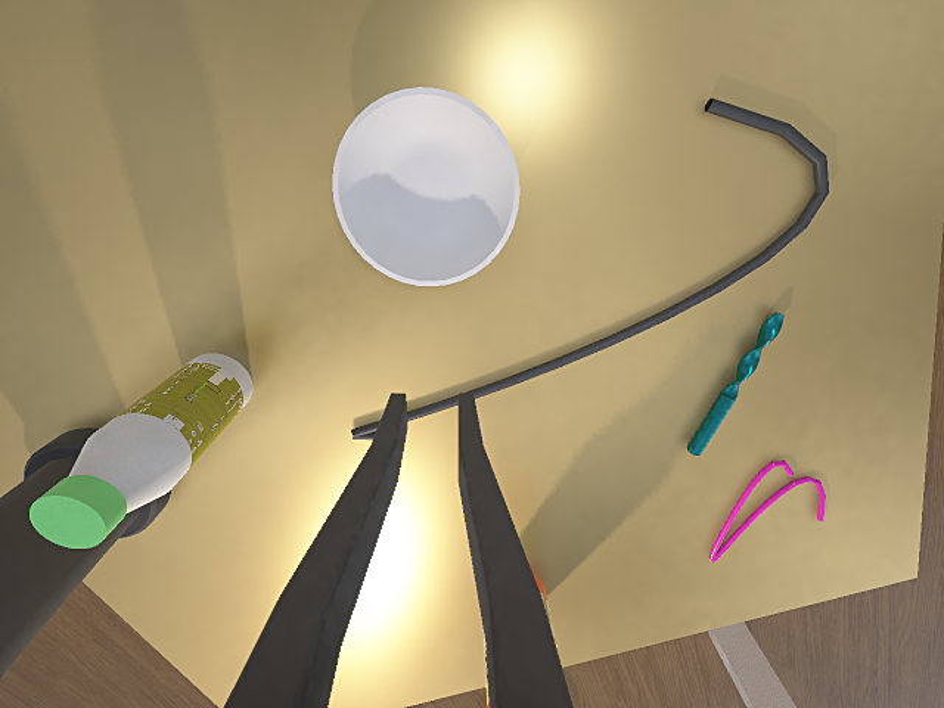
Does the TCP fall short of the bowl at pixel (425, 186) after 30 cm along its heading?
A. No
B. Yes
A. No
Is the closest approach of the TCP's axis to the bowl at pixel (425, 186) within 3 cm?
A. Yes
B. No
B. No
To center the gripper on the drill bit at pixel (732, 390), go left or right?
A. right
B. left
A. right
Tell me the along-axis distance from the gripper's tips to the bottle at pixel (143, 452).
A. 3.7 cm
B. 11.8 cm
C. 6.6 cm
A. 3.7 cm
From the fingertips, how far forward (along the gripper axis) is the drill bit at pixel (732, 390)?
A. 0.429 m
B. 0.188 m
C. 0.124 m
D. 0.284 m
C. 0.124 m
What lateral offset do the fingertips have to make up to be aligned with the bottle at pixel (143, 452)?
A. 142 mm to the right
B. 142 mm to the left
B. 142 mm to the left
